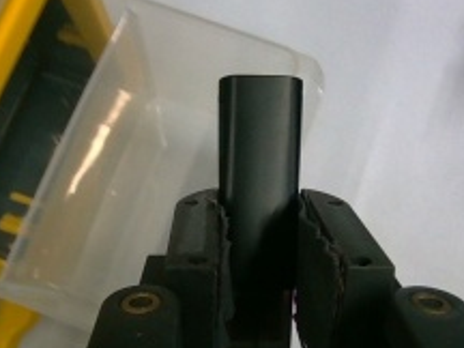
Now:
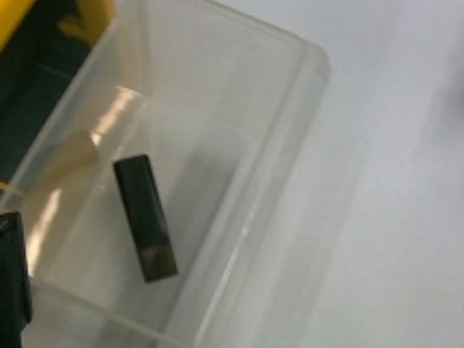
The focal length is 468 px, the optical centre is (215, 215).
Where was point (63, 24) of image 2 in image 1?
[62, 33]
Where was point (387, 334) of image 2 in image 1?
hidden
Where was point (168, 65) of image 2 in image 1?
[168, 72]
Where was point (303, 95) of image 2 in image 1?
hidden
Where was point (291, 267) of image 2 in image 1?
hidden
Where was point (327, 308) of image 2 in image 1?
hidden
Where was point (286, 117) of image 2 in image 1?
hidden
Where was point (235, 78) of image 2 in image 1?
hidden
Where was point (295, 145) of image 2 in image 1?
hidden
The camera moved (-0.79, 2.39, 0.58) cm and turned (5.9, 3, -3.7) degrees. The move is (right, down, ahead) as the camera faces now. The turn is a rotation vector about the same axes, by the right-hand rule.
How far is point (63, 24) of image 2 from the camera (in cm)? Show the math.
In image 1: (62, 33)
Lens distortion: small
With the camera's turn undone = (62, 33) rotated by (-5.9, -3, 3.7) degrees = (51, 74)
Disparity in y = 74 − 24 = 50 px
Pixels from centre = 74 − 215 = -141 px
Depth = (focal length × move down − pixels from centre × move ahead) / disparity = (468 × 2.39 − (-141) × 0.58) / 50 = (1118.52 − (-81.78)) / 50 = 1200.3 / 50 = 24.0 cm
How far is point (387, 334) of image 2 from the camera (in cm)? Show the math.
In image 1: hidden, so can't triangulate
Depth ≈ 23.8 cm
